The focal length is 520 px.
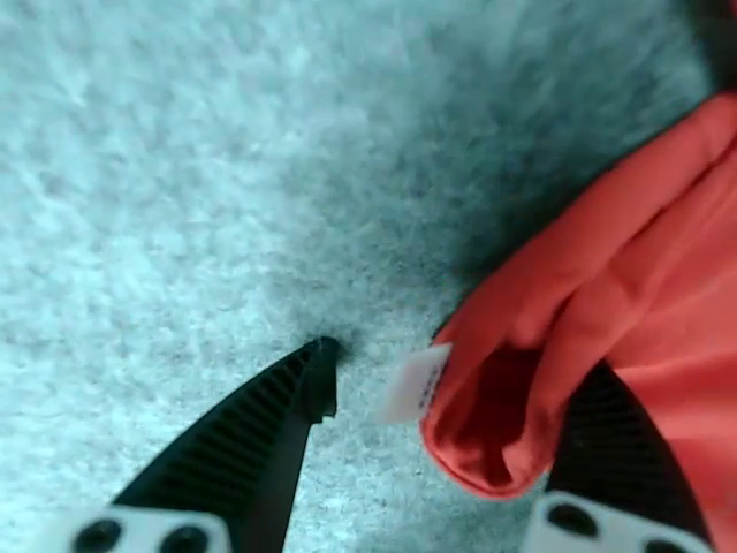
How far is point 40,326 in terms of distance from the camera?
12.5cm

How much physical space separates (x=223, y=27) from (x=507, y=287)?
0.081 m

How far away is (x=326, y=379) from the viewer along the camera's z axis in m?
0.121

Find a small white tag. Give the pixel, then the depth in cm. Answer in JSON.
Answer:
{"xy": [412, 383], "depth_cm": 13.8}

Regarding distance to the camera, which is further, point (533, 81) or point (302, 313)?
point (302, 313)

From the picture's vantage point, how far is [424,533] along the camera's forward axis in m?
0.195

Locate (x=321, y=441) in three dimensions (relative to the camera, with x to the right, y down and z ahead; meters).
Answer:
(-0.009, 0.052, 0.158)

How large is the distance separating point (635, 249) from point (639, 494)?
60mm

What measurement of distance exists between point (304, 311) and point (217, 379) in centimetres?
3.3

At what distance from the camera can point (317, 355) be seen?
0.121m

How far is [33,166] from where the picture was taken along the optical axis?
0.102 m

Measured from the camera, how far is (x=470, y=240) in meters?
0.121

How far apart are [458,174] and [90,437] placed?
0.126 m

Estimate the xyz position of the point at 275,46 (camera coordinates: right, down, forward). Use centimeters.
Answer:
(-1.3, -3.8, 9.1)

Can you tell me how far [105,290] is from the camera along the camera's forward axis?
0.120 meters

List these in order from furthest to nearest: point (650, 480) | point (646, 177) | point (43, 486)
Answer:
1. point (43, 486)
2. point (646, 177)
3. point (650, 480)

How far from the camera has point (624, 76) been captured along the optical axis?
4.01 inches

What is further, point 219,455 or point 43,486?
point 43,486
